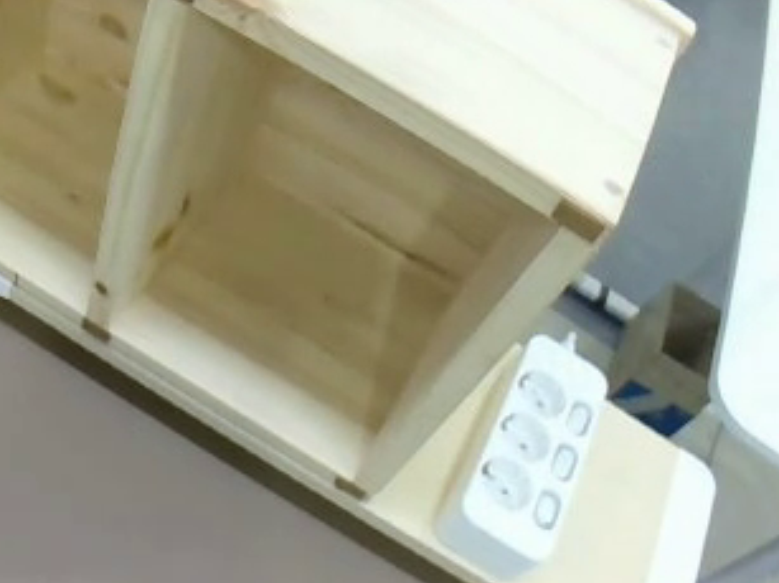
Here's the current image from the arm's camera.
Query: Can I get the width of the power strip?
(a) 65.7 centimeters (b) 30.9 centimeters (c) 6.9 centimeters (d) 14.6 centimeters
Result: c
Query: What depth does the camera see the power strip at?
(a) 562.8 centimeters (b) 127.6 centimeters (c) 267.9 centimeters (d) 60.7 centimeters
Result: d
